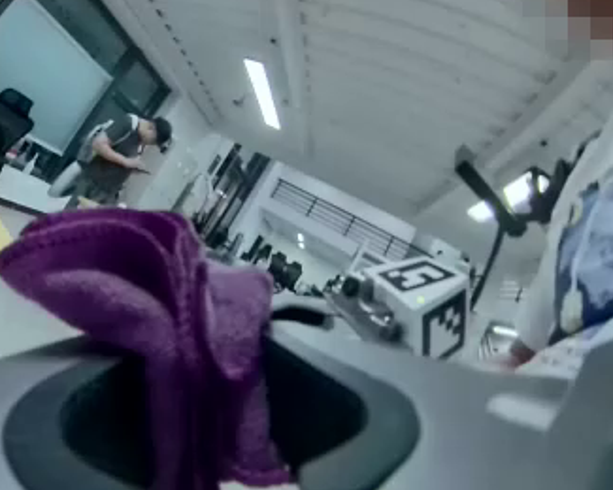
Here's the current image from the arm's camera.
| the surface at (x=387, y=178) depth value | 3.9 meters |
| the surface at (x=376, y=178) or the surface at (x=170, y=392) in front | the surface at (x=170, y=392) |
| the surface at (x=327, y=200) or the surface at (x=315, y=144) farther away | the surface at (x=327, y=200) |
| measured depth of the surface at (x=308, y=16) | 1.8 meters |
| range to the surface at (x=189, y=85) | 3.4 meters |
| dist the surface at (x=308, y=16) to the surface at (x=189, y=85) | 2.4 meters |
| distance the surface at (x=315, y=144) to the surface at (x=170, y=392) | 4.1 meters |
